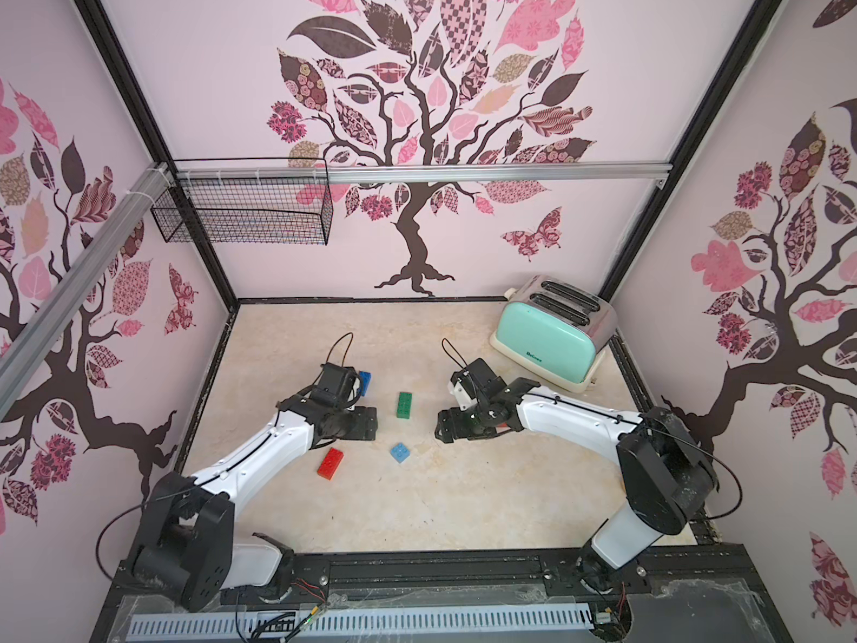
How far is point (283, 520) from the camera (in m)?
0.831
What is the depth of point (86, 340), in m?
0.702
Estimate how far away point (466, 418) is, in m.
0.791
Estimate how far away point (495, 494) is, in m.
0.866
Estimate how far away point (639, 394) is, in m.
1.072
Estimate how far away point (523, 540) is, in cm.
80.6
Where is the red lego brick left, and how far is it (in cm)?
(328, 467), 88.0 cm
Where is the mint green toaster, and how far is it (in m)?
(561, 332), 0.925 m
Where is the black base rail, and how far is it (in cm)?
(708, 579), 75.5 cm
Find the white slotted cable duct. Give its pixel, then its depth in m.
(572, 618), 0.718 m
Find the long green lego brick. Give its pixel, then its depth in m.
(404, 401), 0.991 m
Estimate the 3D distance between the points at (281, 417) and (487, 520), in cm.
51.1
